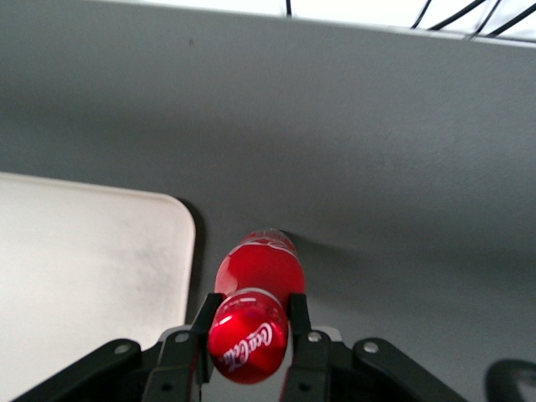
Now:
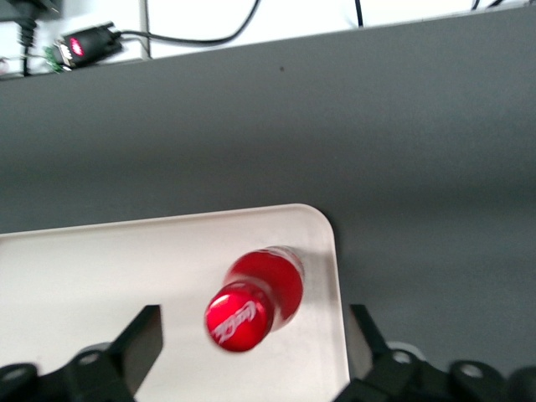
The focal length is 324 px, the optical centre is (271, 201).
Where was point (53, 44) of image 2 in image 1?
out of view
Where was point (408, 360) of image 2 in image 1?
on the gripper
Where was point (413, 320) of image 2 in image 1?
hidden
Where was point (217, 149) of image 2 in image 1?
[100, 115]
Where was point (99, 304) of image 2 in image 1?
out of view
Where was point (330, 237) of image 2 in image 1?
[192, 236]
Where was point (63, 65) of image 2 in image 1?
out of view
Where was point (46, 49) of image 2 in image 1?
out of view
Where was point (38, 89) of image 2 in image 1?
out of view
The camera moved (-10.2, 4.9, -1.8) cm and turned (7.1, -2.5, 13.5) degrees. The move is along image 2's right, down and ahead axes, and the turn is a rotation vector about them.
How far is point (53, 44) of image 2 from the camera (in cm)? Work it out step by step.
Match in image 1: out of view, so can't triangulate
Depth by eye ≈ 36.5 cm
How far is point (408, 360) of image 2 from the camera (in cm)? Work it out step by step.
Match in image 1: it moves with the camera, so can't triangulate
Depth by eye ≈ 9.3 cm
